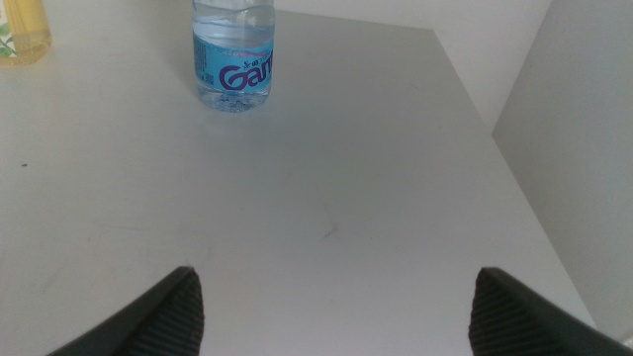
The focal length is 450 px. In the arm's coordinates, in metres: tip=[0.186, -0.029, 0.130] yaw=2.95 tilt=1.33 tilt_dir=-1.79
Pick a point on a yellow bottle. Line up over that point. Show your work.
Yellow bottle: at (25, 31)
Where the gripper would land: below the picture
Error right in the picture ≈ -0.265 m
Error up in the picture ≈ 0.326 m
Picture right, in the arm's axes = (cos(yaw), sin(yaw)) = (cos(2.95), sin(2.95)) = (-0.982, 0.190)
Picture up, in the arm's axes = (-sin(yaw), cos(yaw)) = (-0.190, -0.982)
Move = error right × picture right + error up × picture up = -0.265 × (-0.982, 0.190) + 0.326 × (-0.190, -0.982) = (0.198, -0.370) m
Goal = tip + move = (0.186, -0.029) + (0.198, -0.370) = (0.384, -0.399) m
Length of the move = √(0.198² + (-0.370)²) = 0.420 m
Lined up to begin with (within 0.02 m)? 0.420 ≥ 0.02, so no
